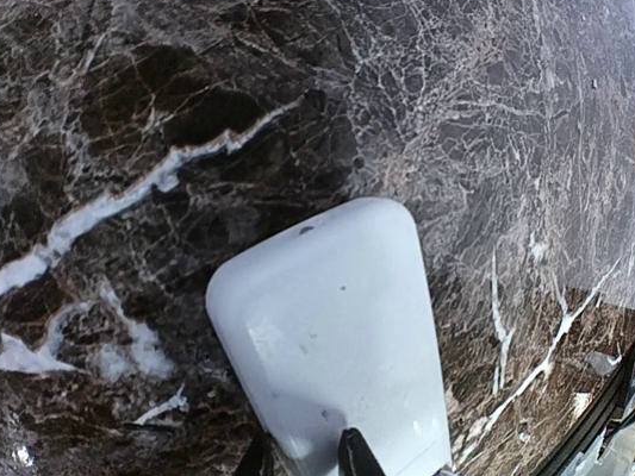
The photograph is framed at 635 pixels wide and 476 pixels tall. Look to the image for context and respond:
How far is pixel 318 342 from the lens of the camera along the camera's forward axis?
8.5 centimetres

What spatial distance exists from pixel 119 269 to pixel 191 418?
0.042 meters

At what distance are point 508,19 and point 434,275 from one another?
4.32 inches

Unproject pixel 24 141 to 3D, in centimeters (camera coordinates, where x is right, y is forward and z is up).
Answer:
(-5.8, 6.5, 1.9)

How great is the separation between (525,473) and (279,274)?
24.8 cm

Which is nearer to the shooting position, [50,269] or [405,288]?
[50,269]

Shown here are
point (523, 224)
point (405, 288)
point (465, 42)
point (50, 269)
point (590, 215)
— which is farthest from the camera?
point (590, 215)

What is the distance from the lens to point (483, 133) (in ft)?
0.444

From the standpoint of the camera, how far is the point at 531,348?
17.9cm

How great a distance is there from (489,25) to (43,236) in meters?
0.159

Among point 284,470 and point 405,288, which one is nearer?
point 284,470

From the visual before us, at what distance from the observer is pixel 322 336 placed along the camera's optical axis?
0.086 metres

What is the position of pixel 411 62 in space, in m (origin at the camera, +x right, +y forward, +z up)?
(0.029, 0.114, 0.053)

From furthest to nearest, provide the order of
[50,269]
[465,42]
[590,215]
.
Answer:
[590,215]
[465,42]
[50,269]

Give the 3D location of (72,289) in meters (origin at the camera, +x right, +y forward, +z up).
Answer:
(-0.051, 0.074, -0.011)

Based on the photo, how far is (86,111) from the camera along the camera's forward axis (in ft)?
0.234

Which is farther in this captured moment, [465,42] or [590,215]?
[590,215]

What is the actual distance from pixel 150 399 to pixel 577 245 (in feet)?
0.700

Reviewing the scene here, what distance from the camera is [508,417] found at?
0.589 ft

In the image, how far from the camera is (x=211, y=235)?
0.294 feet

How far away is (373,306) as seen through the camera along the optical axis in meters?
0.092

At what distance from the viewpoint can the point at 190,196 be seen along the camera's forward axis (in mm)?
86
